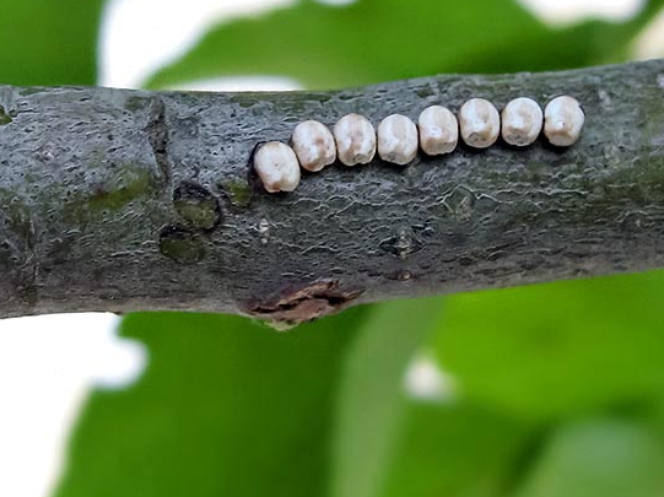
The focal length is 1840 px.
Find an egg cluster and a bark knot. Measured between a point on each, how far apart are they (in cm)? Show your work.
Egg cluster: pixel (415, 138), depth ≈ 8.3 cm
Bark knot: pixel (304, 303), depth ≈ 8.3 cm
Gap in the image plane ≈ 0.9 cm
Depth gap = 8.3 - 8.3 = 0.0 cm
Straight-line distance = √(gap in the image plane² + depth gap²) = √(0.9² + 0.0²) = 0.9 cm
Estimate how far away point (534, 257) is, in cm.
8.4
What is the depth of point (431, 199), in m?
0.083
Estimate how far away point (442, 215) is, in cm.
8.3
